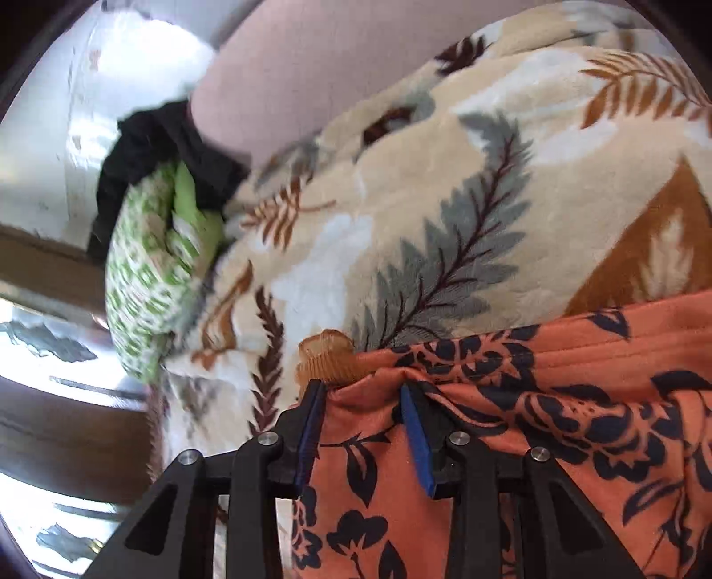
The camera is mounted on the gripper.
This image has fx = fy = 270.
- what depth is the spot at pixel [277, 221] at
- It's 10.7 in away.
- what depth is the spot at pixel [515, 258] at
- It's 4.7 in away.
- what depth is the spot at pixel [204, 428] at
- It's 12.3 in away.
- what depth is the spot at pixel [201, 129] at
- It's 10.0 in away.
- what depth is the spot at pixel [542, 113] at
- It's 4.3 in away.
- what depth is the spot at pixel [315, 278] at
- It's 8.1 in away.
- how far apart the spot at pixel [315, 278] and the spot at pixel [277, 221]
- They're about 4.3 in apart.
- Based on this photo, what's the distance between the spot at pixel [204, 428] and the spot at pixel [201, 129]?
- That's roughly 16.1 in.
